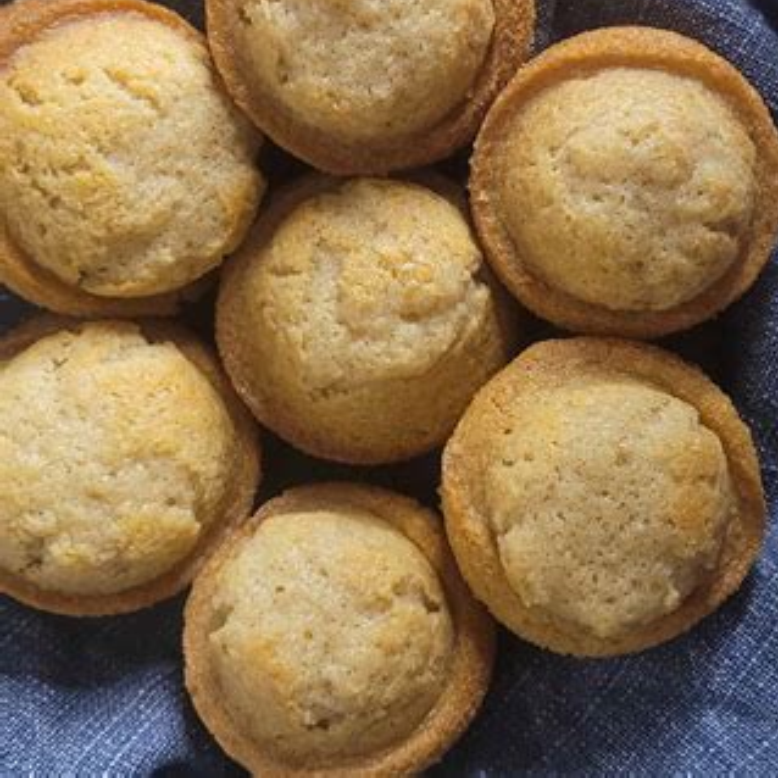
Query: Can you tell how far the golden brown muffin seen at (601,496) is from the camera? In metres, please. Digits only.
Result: 0.490
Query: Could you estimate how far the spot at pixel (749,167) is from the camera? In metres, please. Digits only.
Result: 0.502
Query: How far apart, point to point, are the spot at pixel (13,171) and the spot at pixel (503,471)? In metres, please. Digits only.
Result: 0.123
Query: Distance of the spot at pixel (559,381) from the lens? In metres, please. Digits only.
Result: 0.502
